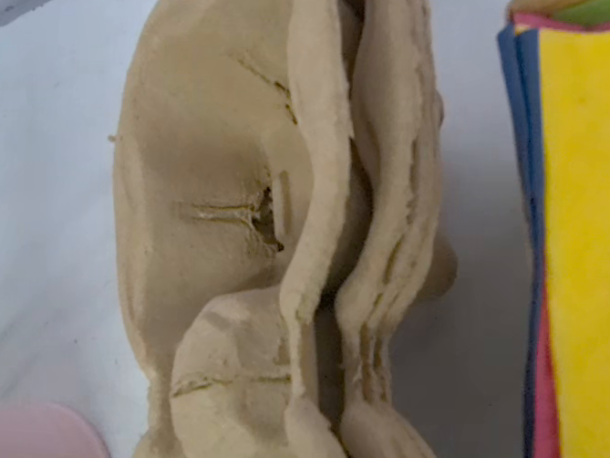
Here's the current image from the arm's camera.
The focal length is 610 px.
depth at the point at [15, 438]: 20 centimetres.
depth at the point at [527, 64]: 13 centimetres.
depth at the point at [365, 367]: 11 centimetres.
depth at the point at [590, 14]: 13 centimetres.
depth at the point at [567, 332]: 11 centimetres.
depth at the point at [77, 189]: 28 centimetres.
